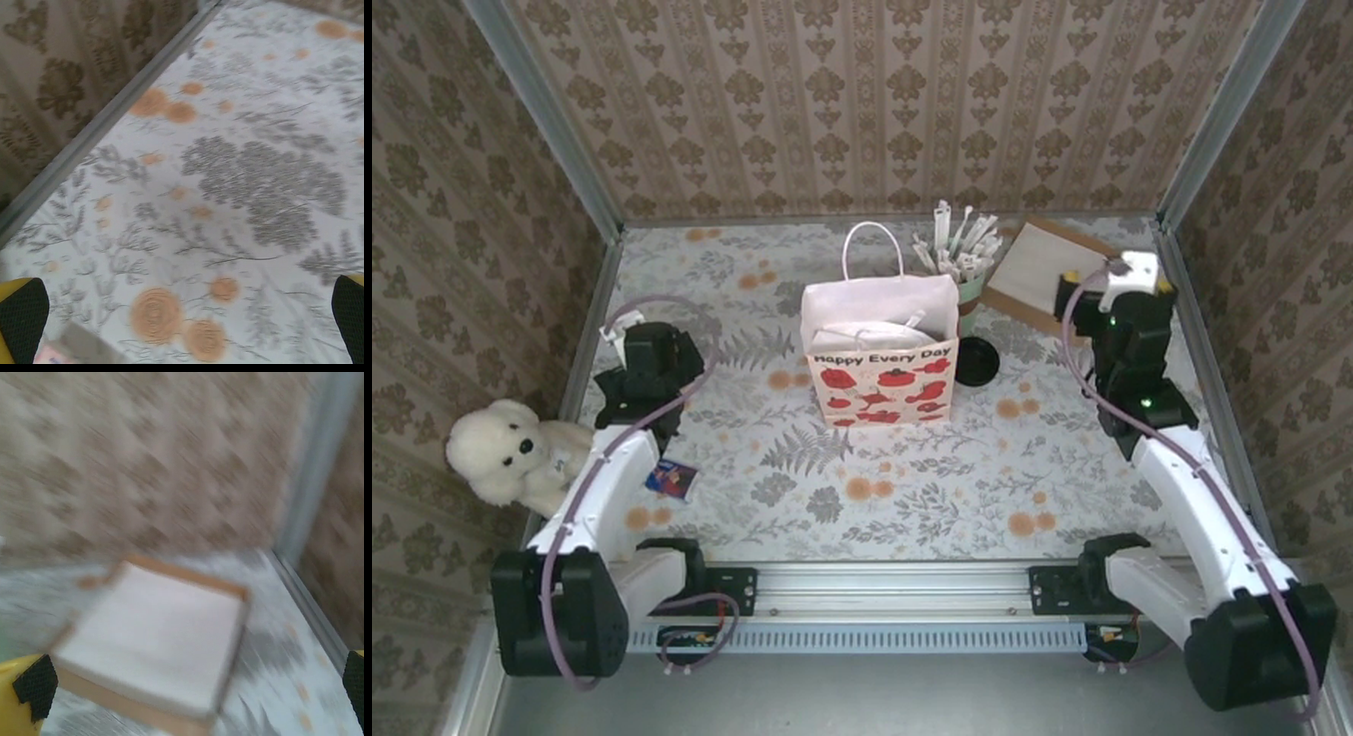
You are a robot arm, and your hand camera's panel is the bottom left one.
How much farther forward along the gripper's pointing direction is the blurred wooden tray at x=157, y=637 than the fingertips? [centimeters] Around 22.9 centimeters to go.
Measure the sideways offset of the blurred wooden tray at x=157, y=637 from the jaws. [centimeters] 5.0 centimeters to the left.
